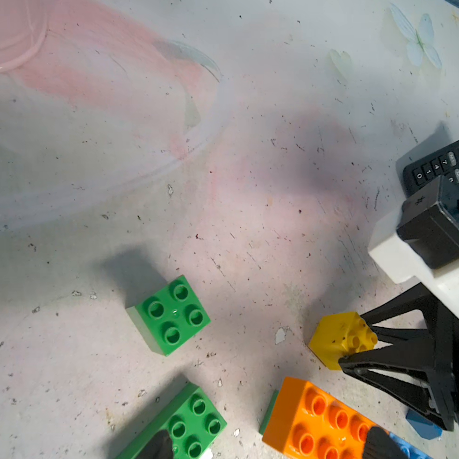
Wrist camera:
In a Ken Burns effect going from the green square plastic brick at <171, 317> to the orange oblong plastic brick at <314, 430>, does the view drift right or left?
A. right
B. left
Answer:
A
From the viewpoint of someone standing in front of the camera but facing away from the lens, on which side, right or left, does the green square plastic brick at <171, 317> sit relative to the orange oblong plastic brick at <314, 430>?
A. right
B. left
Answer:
B
